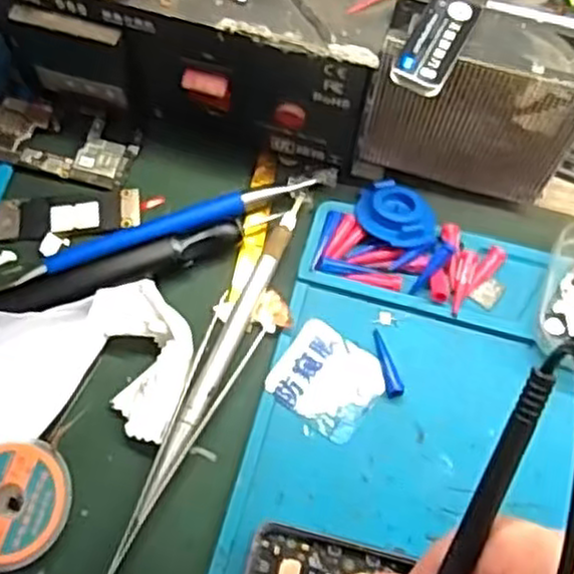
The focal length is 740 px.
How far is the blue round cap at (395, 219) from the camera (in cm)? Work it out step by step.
Edge pixels: (354, 215), (435, 215)
Real size ≈ 3.5 cm
Size in pixels = 435 - 354 = 81 px
Depth = focal length · real size / size in pixels = 740 · 3.5 / 81 = 32.0 cm
